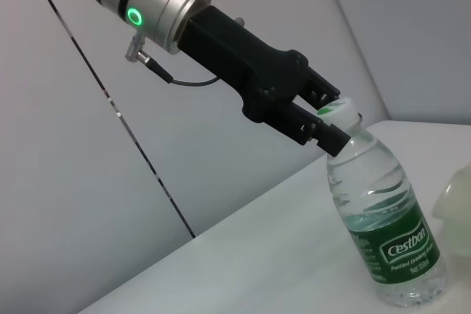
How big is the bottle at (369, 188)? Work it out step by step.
Physical size ≈ 17.7 cm
Edge pixels: (329, 104), (425, 302)
Size in pixels = √((425 − 329)² + (302 − 104)²) = 220 px
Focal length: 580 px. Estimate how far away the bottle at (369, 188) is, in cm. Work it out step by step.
Depth = focal length × physical size / size in pixels = 580 × 17.7 / 220 = 46.7 cm
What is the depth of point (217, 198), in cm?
91.2
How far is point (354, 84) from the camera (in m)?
0.909
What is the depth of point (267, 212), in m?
0.832
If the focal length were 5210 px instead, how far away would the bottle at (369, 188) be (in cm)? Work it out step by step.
Depth = focal length × physical size / size in pixels = 5210 × 17.7 / 220 = 419.2 cm
